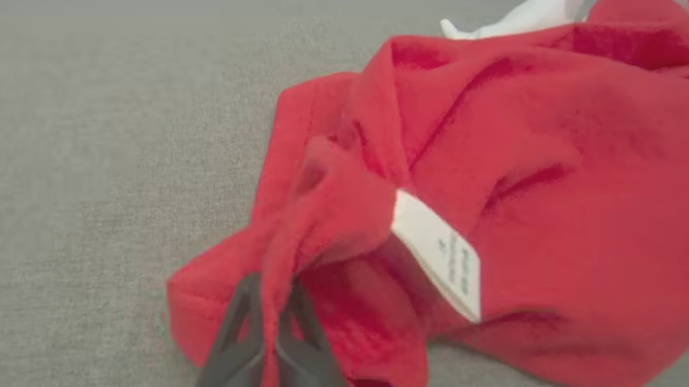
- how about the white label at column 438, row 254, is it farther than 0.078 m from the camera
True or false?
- true
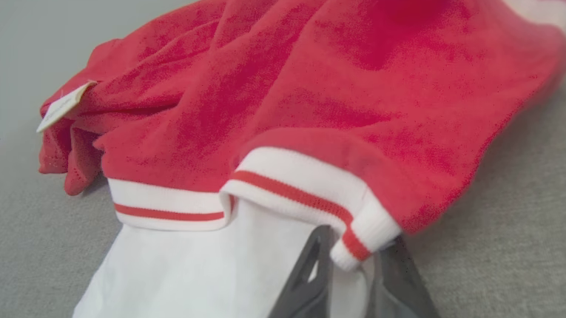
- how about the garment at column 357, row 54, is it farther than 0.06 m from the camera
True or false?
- true
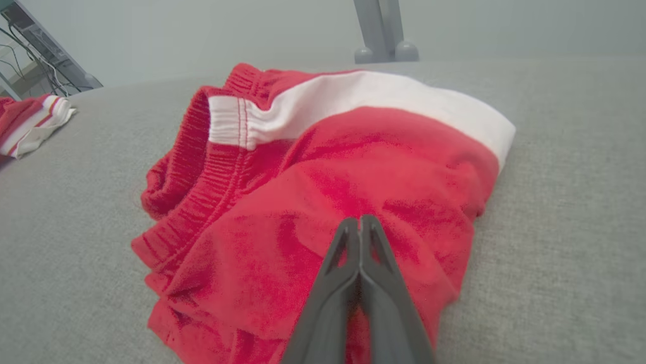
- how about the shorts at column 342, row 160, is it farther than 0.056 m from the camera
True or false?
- true
